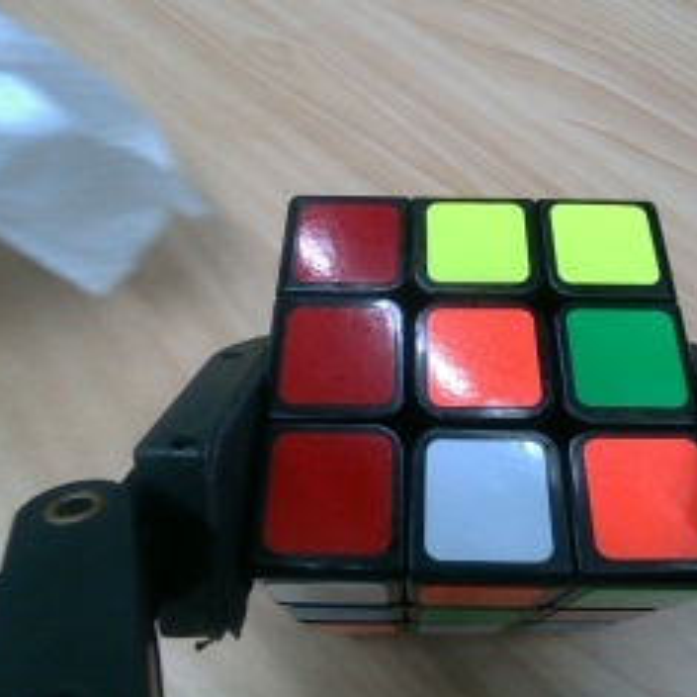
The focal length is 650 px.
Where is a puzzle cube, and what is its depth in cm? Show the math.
Pixel: (481, 381)
Edges: (268, 415), (692, 415)
Size in the image = 692 - 268 = 424 px
True size ≈ 4.9 cm
Distance = focal length · true size / size in the image = 650 · 4.9 / 424 = 7.5 cm
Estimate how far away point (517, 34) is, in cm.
22.8
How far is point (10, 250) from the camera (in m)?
0.18
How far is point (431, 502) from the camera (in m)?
0.07
